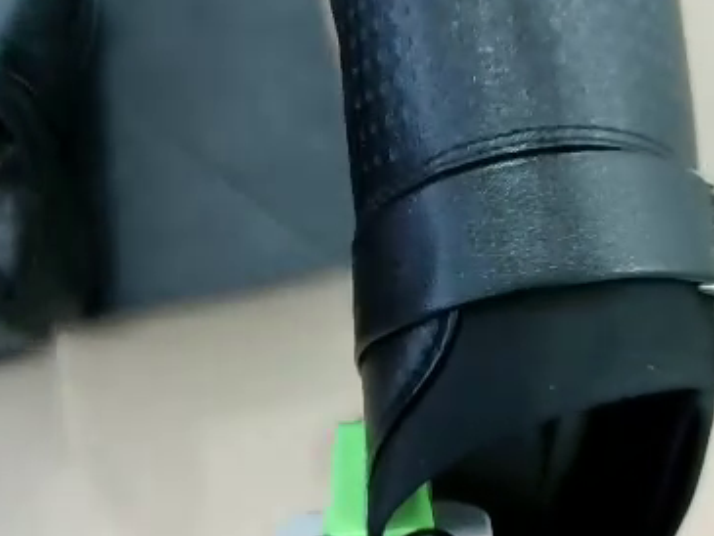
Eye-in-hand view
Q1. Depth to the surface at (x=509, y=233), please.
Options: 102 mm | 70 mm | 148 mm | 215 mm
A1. 102 mm

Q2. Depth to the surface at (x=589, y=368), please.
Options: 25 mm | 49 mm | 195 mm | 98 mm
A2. 98 mm

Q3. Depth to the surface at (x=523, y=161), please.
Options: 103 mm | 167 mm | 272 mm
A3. 103 mm

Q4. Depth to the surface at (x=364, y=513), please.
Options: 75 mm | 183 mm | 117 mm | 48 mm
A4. 117 mm

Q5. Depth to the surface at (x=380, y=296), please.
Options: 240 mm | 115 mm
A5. 115 mm

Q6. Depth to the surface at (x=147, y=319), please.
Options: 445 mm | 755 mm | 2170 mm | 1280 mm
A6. 445 mm

